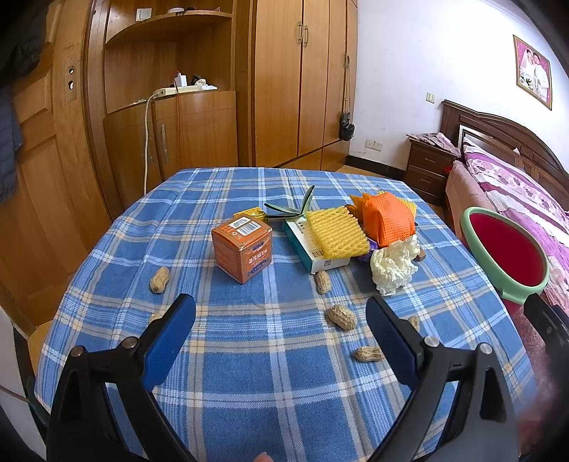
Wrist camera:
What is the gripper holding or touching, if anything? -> The gripper isn't holding or touching anything.
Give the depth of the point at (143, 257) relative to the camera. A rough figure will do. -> roughly 232 millimeters
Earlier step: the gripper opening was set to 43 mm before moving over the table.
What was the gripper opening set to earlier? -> 43 mm
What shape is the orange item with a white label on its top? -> It is shaped like a box, close to a cube.
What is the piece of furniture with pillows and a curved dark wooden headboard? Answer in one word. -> Bed
